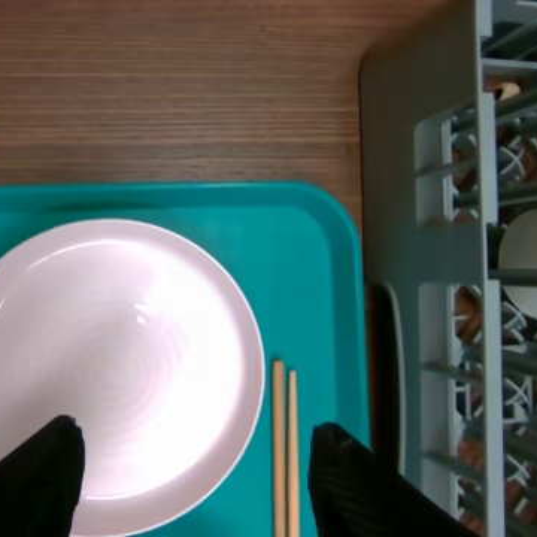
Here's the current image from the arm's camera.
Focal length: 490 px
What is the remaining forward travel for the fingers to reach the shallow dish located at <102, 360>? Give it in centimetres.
17.1 cm more.

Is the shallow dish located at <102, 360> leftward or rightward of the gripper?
It's left for the shallow dish located at <102, 360>.

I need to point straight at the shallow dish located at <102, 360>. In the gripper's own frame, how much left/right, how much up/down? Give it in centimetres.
You'd move 5.8 cm to the left and 10.8 cm down.

